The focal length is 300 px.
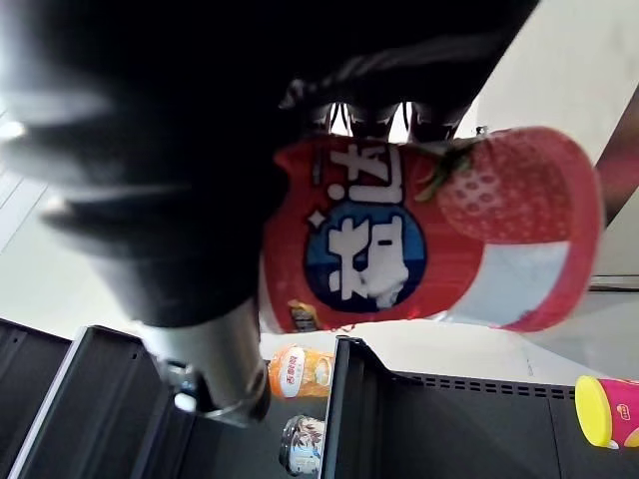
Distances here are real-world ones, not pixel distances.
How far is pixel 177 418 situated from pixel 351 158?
2.255 feet

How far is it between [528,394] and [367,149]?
1.934 ft

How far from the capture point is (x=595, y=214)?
0.075m

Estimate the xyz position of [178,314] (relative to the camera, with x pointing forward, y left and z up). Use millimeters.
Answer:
(64, 28, -14)

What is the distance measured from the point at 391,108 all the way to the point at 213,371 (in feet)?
0.302

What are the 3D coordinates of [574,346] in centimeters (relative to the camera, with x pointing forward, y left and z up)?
(49.4, -43.5, -15.9)

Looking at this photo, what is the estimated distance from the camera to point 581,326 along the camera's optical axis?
0.501 m

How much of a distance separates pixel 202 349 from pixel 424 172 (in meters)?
0.071

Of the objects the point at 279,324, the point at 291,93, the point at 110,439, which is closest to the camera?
the point at 291,93

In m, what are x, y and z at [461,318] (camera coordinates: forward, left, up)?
(0.089, -0.044, -0.020)

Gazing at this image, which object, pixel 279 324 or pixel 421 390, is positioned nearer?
pixel 279 324

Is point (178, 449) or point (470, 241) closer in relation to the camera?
point (470, 241)

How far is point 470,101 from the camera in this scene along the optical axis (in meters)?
0.087

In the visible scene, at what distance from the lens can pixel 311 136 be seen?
3.30 inches

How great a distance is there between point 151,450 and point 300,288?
656 millimetres

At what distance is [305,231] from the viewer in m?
0.077

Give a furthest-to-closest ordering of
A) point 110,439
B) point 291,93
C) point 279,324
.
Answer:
point 110,439 > point 279,324 > point 291,93

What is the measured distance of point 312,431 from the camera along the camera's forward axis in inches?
18.87

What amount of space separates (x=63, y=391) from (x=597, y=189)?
1.839 ft

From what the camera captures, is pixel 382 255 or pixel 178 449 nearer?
pixel 382 255

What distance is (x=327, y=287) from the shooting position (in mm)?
81

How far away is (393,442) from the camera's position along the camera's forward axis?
1.625ft

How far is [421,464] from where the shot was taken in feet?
1.546
